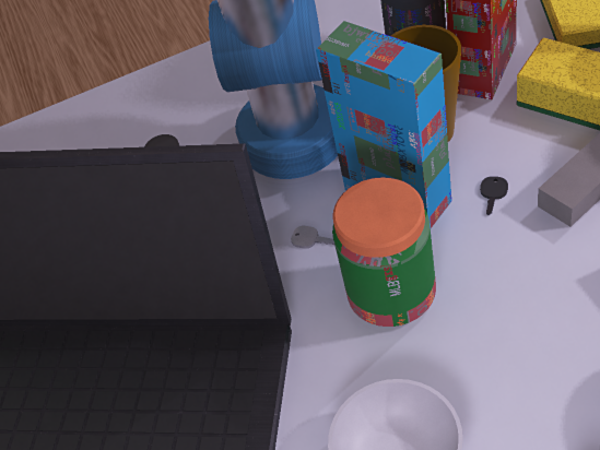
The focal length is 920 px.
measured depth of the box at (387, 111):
0.71 m
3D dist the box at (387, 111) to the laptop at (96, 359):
0.31 m
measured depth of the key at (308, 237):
0.81 m
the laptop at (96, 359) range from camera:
0.76 m
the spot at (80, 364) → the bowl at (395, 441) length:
0.27 m
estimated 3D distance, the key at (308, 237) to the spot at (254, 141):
0.11 m
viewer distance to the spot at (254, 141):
0.86 m
